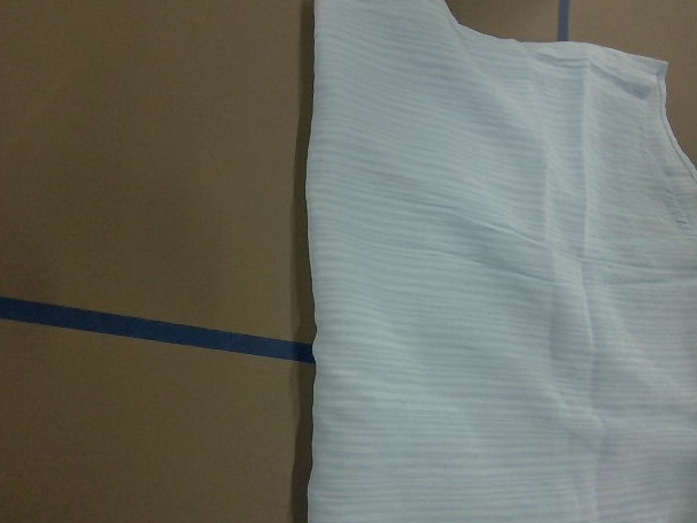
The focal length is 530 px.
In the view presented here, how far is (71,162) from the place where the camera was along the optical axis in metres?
0.27

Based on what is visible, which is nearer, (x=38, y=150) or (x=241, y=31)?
(x=38, y=150)

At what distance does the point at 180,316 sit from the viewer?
0.27 metres

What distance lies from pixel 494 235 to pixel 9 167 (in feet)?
0.90

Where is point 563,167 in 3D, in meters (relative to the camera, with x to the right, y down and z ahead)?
(0.152, -0.067, 0.381)

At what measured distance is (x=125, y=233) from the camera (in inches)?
10.54

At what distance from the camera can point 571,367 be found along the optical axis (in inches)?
13.56

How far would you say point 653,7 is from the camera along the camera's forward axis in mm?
455

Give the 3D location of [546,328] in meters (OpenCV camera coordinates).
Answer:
(0.127, 0.043, 0.345)

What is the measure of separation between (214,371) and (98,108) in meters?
0.15

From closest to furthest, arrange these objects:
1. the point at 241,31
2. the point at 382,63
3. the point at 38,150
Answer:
the point at 38,150 < the point at 241,31 < the point at 382,63

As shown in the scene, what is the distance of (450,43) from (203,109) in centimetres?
17.4

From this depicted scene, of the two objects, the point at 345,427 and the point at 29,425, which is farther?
the point at 345,427

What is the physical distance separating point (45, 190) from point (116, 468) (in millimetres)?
137

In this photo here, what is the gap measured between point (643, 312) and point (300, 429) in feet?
0.85

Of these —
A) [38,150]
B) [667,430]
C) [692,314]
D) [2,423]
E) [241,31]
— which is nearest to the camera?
[2,423]

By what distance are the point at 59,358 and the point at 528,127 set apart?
32.2 centimetres

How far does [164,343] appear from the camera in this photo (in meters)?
0.26

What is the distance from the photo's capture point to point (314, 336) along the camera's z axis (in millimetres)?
292

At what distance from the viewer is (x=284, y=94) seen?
1.030 ft

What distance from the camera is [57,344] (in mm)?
247

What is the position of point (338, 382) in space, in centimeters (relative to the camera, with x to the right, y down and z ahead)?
(-0.6, 6.4, 28.5)

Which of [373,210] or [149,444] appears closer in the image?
[149,444]
